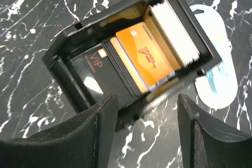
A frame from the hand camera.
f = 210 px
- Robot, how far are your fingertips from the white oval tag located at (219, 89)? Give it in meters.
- 0.208 m.
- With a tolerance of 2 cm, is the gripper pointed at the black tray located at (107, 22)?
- No.
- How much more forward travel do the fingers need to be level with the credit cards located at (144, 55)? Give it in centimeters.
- 12.1 cm.
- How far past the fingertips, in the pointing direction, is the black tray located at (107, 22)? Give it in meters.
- 0.117 m.
